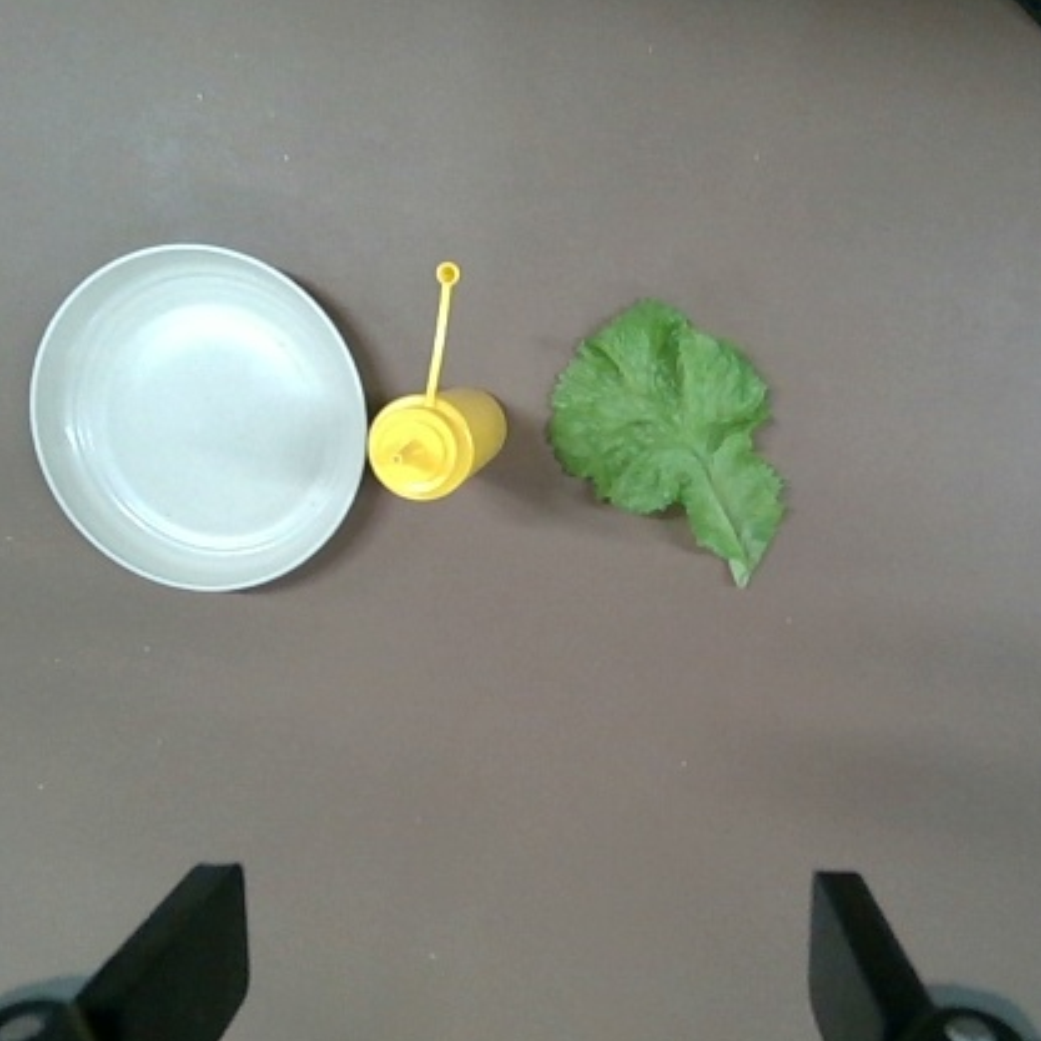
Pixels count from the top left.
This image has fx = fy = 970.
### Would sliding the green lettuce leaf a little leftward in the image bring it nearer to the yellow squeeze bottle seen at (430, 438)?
yes

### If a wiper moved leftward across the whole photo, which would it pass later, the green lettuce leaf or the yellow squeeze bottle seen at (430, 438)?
the yellow squeeze bottle

